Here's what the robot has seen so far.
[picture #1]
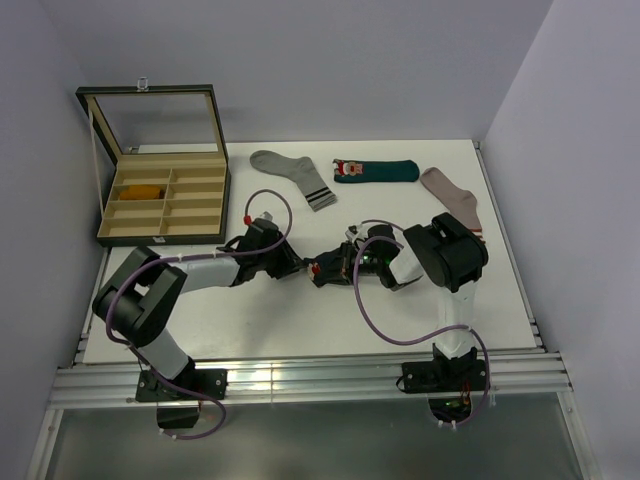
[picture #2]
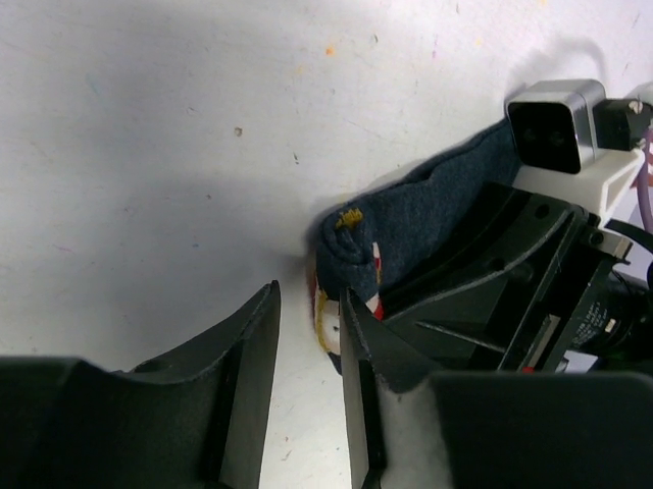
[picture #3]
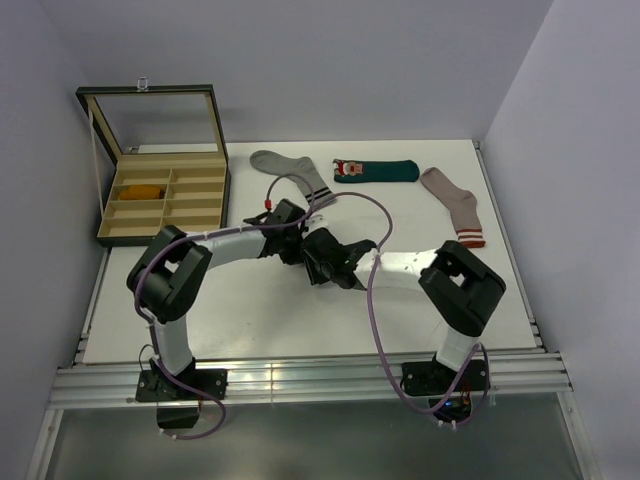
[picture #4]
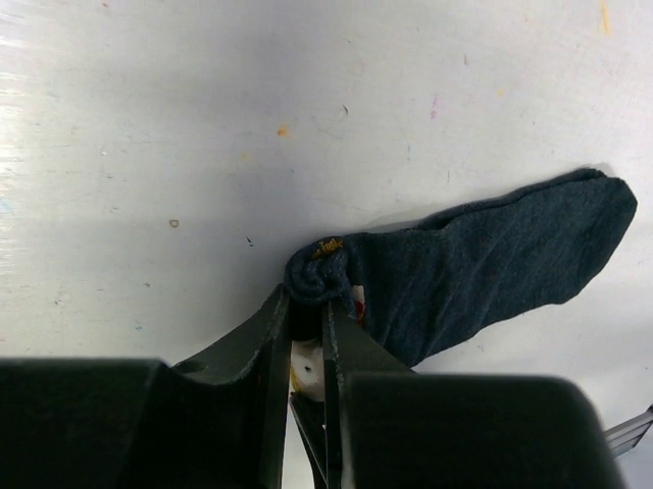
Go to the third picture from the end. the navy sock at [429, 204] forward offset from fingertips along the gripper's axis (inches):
2.3
